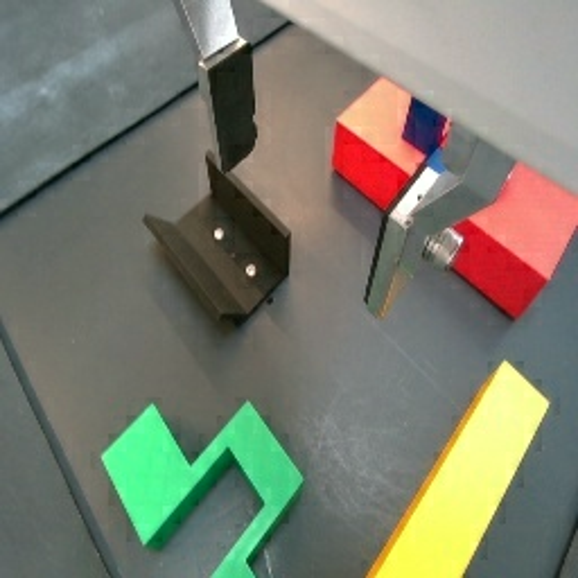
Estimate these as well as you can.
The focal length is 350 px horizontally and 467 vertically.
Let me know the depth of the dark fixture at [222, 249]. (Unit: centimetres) I'd estimate 36.7 cm.
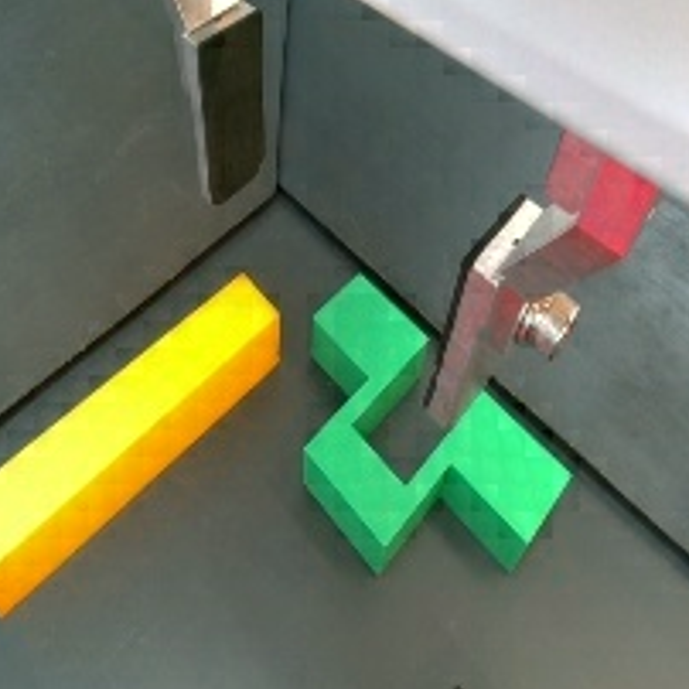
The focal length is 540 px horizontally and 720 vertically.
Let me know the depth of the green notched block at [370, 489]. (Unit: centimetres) I'd estimate 28.7 cm.
